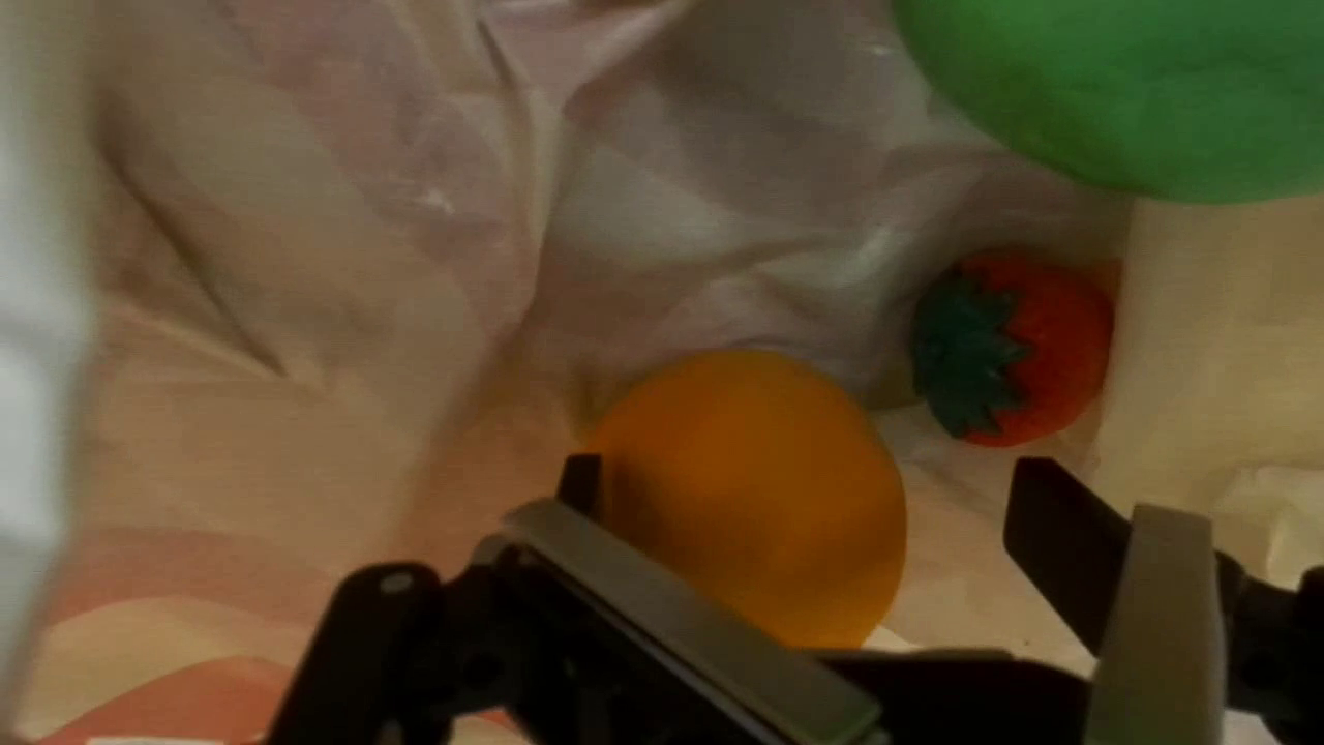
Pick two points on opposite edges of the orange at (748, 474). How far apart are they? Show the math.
Real size: about 7.2 cm
Opposite edges: (623, 389), (901, 578)
Size in the image = sqrt((901 - 623)^2 + (578 - 389)^2) = 336 px
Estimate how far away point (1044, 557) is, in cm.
14.8
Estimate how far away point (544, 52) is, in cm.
12.2
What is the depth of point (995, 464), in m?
0.183
